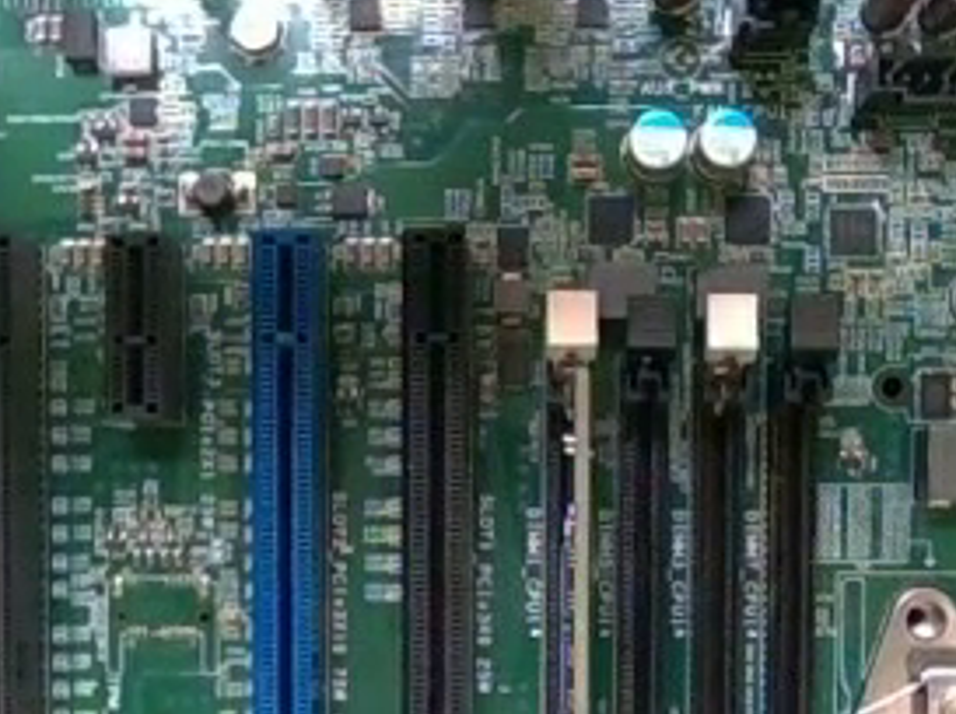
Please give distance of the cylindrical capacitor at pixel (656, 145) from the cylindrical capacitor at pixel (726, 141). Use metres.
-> 0.009m
